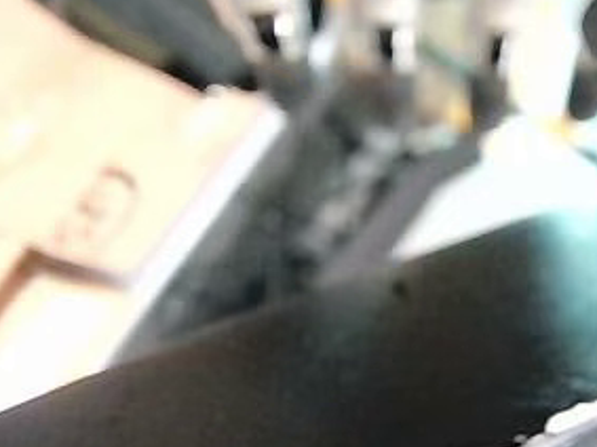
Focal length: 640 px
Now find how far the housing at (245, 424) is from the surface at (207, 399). 10 mm
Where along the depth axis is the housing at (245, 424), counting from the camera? 105 mm
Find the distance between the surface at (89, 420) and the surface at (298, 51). 91 mm
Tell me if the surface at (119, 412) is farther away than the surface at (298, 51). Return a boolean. False
